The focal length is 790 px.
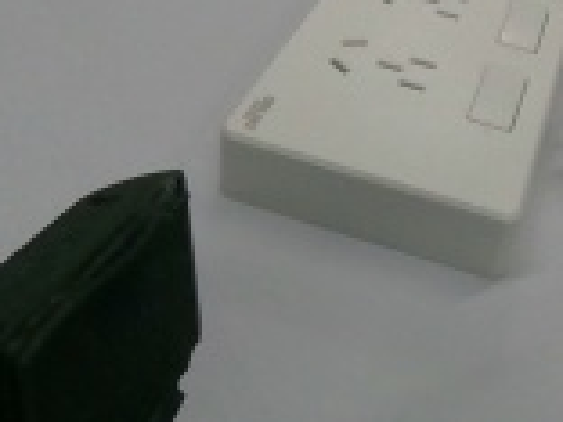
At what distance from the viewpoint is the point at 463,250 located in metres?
0.213

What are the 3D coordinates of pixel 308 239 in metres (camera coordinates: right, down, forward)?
(0.008, 0.008, 0.227)

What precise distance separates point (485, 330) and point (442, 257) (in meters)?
0.024

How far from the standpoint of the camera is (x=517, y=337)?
0.668 feet

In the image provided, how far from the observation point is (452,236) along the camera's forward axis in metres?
0.211

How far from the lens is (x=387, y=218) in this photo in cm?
21.7

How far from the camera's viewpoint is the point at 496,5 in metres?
0.270

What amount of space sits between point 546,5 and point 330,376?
163 millimetres

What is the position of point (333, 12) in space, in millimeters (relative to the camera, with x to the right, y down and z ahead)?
(18, -67, 262)

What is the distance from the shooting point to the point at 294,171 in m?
0.219

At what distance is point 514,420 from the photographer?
18.7 centimetres

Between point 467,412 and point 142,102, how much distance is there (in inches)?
5.71

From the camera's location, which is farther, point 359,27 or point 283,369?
point 359,27

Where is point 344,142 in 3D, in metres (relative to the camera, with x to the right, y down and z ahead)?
(0.018, -0.019, 0.219)

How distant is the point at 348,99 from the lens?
0.231m

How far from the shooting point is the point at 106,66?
0.279m

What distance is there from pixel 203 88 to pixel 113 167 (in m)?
0.045

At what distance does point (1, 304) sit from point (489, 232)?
0.506 ft
